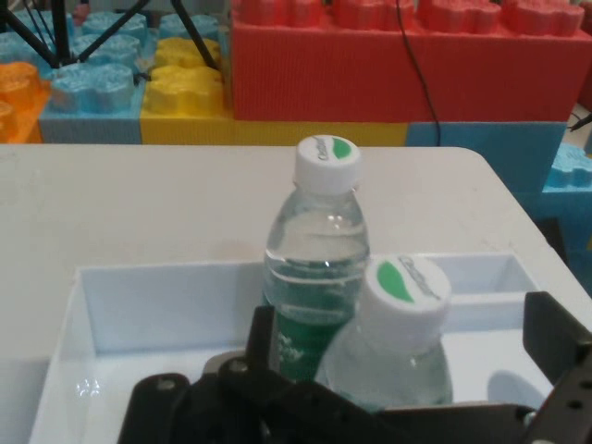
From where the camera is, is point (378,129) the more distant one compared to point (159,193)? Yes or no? Yes
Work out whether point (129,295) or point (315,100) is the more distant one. Point (315,100)
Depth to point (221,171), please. ~61.5 cm
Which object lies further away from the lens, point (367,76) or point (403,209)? Point (367,76)
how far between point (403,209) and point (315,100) ~40.5 cm
